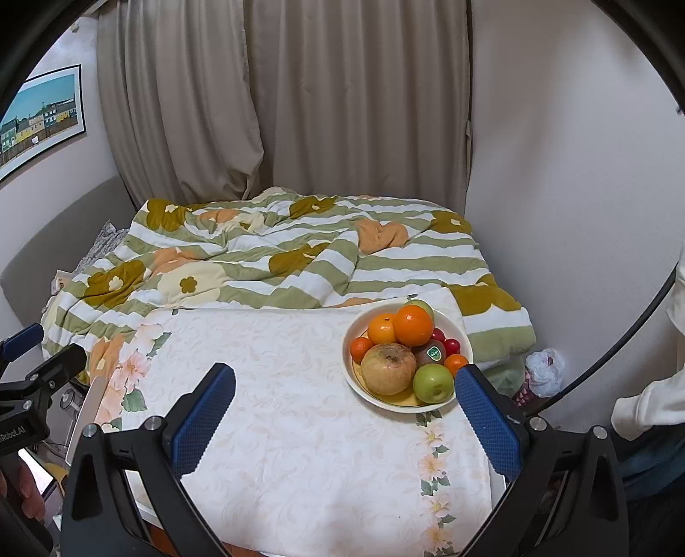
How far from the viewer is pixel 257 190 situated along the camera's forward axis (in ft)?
4.47

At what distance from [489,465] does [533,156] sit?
92.8 centimetres

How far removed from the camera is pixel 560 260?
599mm

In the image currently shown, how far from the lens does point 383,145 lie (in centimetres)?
123.8

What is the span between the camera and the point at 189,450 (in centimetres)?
6.4

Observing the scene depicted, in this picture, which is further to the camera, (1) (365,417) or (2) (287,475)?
(1) (365,417)

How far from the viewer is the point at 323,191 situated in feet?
4.78

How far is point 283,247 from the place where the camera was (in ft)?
3.13

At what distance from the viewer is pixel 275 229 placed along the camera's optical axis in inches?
42.29

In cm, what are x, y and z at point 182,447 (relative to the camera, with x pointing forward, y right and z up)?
(6.0, -5.0, -4.8)

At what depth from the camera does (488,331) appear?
21.60 inches

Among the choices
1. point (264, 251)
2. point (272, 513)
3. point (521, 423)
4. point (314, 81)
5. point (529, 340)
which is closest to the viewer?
point (521, 423)

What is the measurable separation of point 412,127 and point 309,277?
1.04 metres

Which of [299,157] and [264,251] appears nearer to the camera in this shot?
[264,251]

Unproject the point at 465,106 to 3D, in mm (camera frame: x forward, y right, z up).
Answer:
(973, 618, 944)

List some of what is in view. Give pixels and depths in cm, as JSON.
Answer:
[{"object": "fruit bowl", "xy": [358, 381], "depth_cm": 35.0}]

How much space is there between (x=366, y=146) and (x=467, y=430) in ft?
4.36

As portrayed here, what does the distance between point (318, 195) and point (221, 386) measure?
56.69 inches
